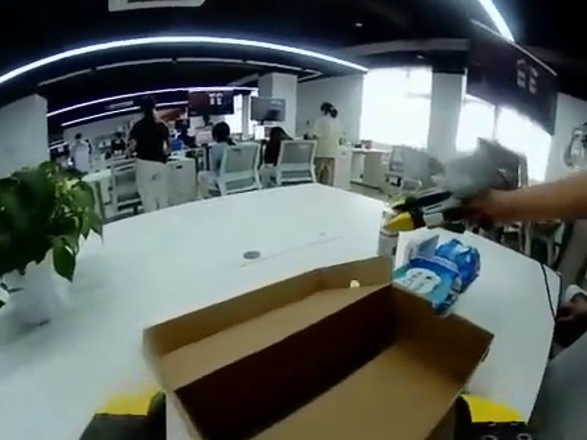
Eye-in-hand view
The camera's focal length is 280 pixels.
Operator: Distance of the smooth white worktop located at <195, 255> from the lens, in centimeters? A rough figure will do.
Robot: 62 centimeters.
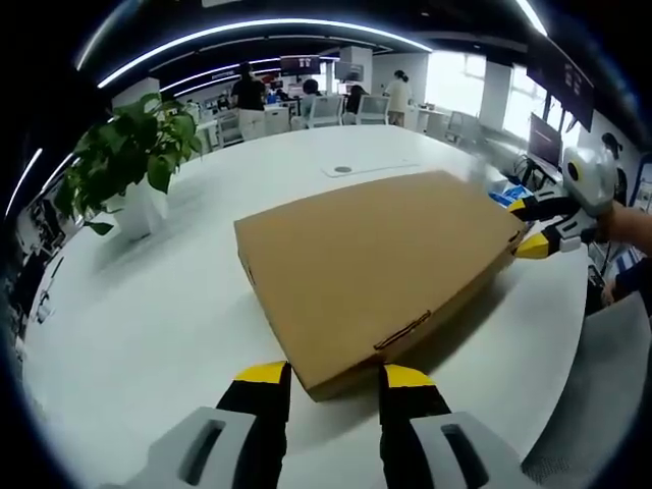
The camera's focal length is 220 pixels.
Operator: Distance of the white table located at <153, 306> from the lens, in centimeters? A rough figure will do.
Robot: 21 centimeters.
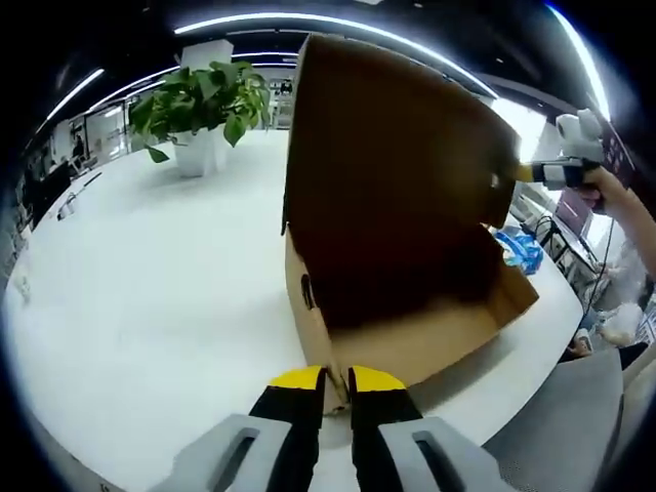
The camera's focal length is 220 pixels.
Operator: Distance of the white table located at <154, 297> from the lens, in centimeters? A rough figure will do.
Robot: 19 centimeters.
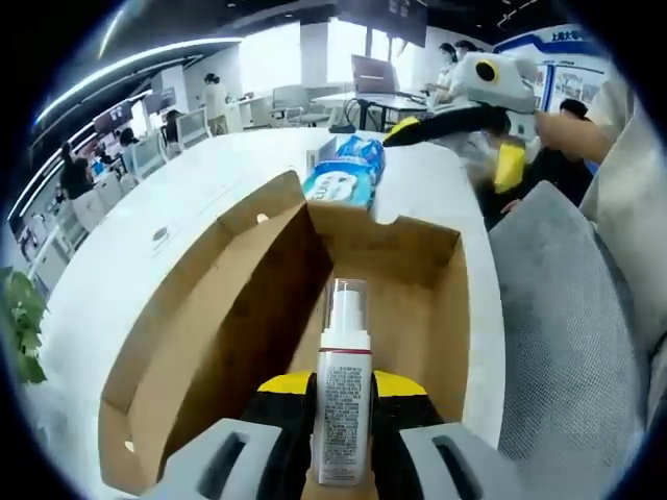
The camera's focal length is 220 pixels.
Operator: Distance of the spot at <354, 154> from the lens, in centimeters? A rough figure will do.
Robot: 39 centimeters.
